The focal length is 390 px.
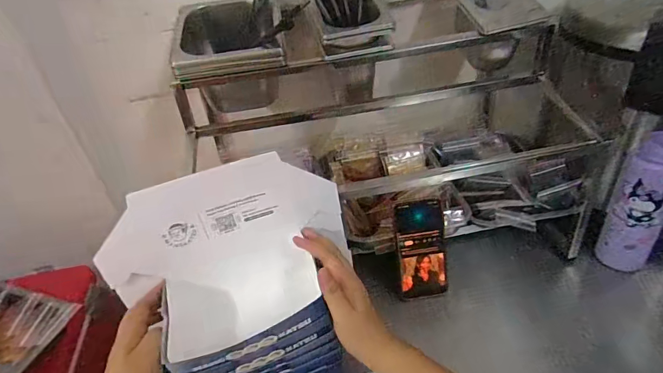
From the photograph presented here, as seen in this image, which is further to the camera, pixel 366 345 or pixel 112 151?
pixel 112 151

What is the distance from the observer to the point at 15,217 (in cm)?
71.7

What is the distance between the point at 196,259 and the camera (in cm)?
49.3

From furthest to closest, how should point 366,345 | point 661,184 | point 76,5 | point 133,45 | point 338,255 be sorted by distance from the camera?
point 133,45 > point 76,5 > point 661,184 > point 338,255 > point 366,345

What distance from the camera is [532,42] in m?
0.636

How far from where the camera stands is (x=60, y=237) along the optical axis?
2.439 ft

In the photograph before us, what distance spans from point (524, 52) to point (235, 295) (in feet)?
1.962

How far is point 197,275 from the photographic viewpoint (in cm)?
49.5

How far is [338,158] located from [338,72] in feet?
0.786

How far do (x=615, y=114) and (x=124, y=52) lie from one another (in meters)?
0.812

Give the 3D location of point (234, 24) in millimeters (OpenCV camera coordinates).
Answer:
(-160, -269, 647)

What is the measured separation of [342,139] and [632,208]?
515mm

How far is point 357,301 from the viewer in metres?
0.438

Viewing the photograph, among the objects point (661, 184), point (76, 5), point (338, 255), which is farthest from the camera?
point (76, 5)

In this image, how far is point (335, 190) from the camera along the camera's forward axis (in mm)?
501

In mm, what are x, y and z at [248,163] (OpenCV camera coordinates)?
(-96, -27, 451)

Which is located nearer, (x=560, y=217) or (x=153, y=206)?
(x=153, y=206)

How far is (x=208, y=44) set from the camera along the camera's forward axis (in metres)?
0.658

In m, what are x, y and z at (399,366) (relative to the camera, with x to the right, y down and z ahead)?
(0.072, 0.190, 0.412)

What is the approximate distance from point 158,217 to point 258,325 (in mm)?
193

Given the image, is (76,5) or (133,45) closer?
(76,5)

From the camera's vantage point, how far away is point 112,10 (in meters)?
0.645

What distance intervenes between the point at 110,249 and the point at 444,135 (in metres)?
0.648
